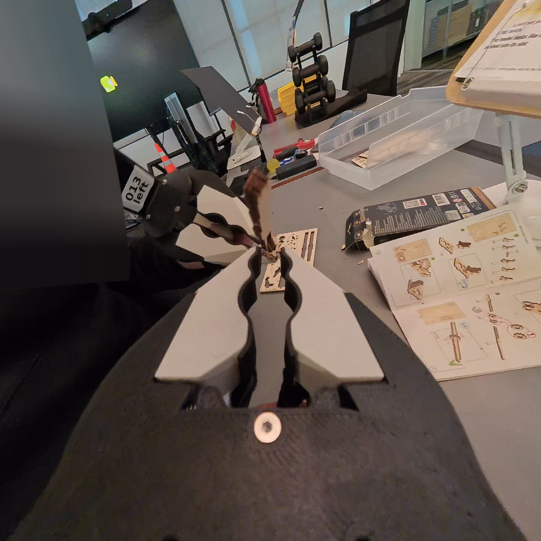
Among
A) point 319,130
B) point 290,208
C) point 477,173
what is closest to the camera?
point 477,173

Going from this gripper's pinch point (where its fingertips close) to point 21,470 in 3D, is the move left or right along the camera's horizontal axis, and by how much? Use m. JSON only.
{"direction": "left", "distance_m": 0.178}

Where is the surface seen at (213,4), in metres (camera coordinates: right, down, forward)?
(-0.879, -4.124, 3.513)

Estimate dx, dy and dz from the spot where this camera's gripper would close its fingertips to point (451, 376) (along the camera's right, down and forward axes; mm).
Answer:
(175, 118, 68)

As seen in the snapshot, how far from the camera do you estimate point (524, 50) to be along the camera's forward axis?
0.238 m

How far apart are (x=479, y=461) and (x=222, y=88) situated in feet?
4.164

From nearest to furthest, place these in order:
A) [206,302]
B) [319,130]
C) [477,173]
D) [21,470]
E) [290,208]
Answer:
[206,302] → [21,470] → [477,173] → [290,208] → [319,130]

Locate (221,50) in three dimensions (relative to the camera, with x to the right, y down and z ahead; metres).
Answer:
(-0.823, -3.732, 3.841)

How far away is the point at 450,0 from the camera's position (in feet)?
11.301

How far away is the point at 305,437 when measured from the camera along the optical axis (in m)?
0.048

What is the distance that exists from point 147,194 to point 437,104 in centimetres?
70.5

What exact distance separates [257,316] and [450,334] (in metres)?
0.245

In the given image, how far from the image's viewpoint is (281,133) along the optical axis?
1190 millimetres

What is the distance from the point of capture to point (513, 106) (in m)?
0.234

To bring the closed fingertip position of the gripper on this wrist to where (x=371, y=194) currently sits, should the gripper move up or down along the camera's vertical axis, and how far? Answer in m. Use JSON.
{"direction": "up", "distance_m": 0.152}

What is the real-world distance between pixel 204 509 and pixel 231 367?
0.102 ft

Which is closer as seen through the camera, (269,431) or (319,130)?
(269,431)

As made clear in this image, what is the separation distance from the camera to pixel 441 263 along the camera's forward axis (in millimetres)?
279

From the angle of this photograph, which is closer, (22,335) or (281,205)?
(22,335)

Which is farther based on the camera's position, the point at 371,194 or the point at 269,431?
the point at 371,194

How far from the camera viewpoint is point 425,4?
3500 millimetres

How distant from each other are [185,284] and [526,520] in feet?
1.269

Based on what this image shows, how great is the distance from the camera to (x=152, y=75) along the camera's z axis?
9.337 ft

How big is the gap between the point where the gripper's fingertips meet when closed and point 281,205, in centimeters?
48.7

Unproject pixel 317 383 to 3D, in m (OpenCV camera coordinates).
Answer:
(0.014, 0.034, 0.069)

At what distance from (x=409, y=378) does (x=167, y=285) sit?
1.125 feet

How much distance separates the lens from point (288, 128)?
119.8 centimetres
